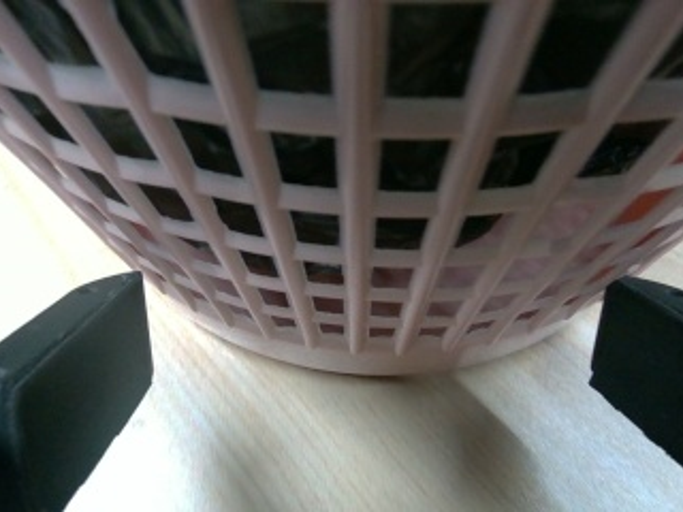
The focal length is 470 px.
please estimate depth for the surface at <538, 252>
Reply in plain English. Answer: Around 6.7 cm.
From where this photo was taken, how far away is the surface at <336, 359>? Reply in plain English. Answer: Estimated at 10.3 cm.
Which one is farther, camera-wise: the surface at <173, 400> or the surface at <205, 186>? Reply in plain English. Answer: I think the surface at <173, 400>.
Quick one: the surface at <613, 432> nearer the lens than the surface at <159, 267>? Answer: No
